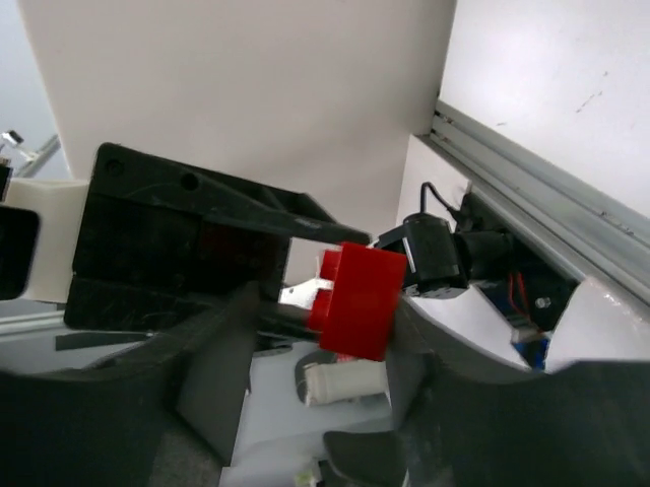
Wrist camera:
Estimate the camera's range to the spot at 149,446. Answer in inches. 2.5 inches
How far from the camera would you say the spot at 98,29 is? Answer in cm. 50.3 centimeters
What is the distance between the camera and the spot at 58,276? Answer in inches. 6.8 inches
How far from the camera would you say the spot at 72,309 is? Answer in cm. 16.1 centimeters
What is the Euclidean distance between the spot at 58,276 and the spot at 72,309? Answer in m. 0.023 meters
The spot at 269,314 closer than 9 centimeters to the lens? no
